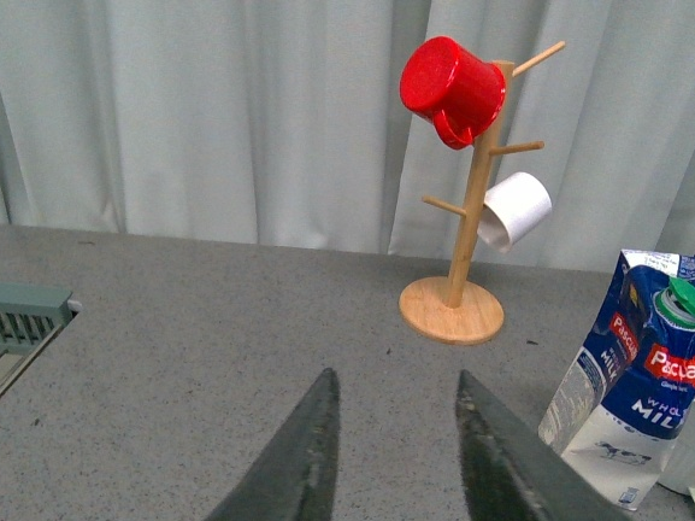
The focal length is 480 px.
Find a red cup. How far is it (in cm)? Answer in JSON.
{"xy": [449, 85], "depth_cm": 39.7}
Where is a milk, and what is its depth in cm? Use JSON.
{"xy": [642, 374], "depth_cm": 30.7}
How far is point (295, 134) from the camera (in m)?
0.640
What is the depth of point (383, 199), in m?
0.683
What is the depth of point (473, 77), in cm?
40.7
